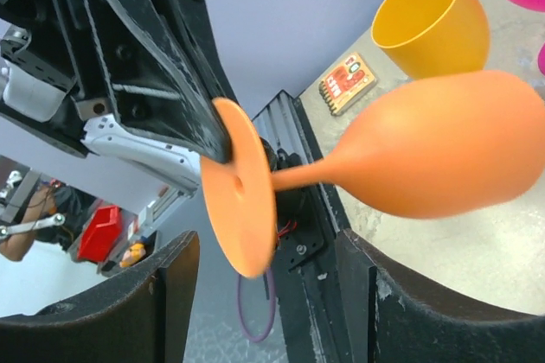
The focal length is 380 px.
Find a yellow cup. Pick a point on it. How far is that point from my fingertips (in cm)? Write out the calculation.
Where the fingertips would meet: at (266, 235), depth ≈ 15.0 cm
Yellow cup: at (430, 33), depth ≈ 28.3 cm
Forward = object depth - fingertip depth = 28.3 - 15.0 = 13.3 cm
Right of the fingertips ≈ 12.3 cm
Down from the fingertips ≈ -14.0 cm
Distance = sqrt(forward^2 + right^2 + down^2) = sqrt(13.3^2 + 12.3^2 + (-14.0)^2) = 22.9 cm
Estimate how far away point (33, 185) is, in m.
1.093
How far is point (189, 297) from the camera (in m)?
0.128
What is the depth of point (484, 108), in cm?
17.8
